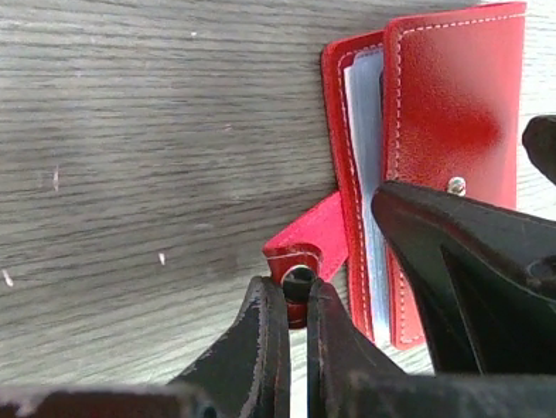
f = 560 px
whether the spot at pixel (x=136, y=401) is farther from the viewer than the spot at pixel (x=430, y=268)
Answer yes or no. No
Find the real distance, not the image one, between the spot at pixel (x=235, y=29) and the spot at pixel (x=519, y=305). Roughly 0.091 m
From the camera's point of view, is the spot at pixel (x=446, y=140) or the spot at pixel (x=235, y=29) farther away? The spot at pixel (x=446, y=140)
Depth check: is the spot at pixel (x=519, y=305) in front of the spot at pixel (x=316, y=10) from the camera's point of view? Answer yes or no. Yes
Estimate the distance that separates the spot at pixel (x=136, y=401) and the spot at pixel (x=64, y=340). Roughly 0.104 m
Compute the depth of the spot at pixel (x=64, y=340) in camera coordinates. Roughly 0.127 m
